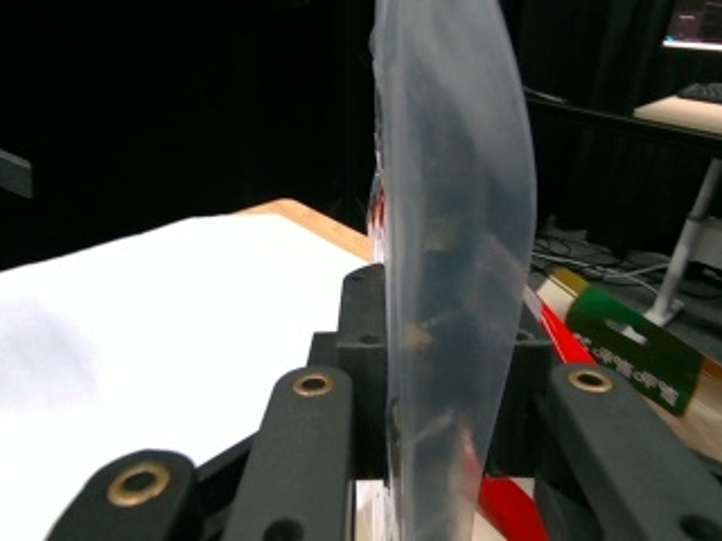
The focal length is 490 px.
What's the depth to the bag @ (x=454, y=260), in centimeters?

Approximately 6.4 cm.

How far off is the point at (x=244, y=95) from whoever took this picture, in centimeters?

Approximately 138.3 cm.

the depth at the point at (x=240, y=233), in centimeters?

Approximately 70.2 cm.

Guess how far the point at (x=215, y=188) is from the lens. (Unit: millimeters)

Approximately 1421 mm.

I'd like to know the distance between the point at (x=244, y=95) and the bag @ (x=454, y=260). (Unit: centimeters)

Approximately 144.6 cm.

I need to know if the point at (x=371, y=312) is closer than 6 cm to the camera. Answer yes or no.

No.

